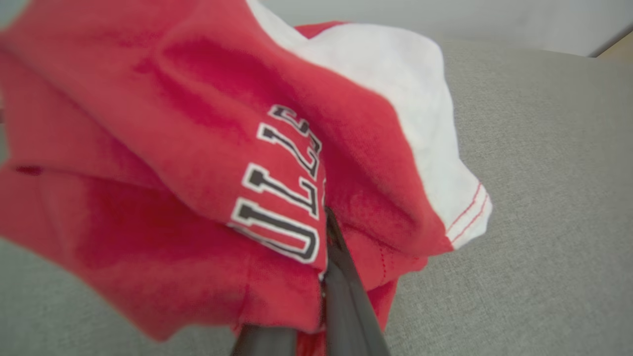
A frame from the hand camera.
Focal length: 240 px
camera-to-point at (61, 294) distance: 11.6 centimeters.
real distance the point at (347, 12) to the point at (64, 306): 49.0 centimeters.
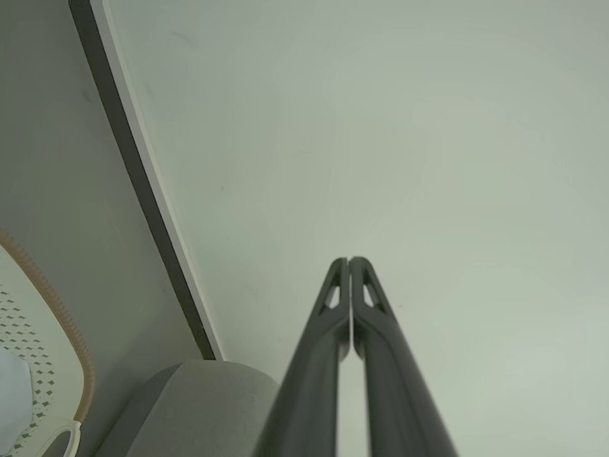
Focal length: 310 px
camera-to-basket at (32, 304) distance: 38.9 centimeters.
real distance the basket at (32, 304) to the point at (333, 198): 49.9 centimeters.
